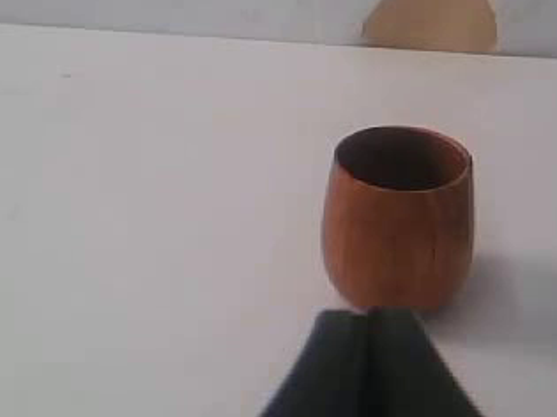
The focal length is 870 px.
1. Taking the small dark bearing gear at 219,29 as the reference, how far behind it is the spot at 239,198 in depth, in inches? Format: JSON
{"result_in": null}
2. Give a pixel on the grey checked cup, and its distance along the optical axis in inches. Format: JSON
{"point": null, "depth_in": null}
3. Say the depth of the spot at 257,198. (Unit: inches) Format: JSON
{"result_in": 20.1}
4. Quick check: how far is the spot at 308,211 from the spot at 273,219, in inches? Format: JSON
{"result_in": 0.9}
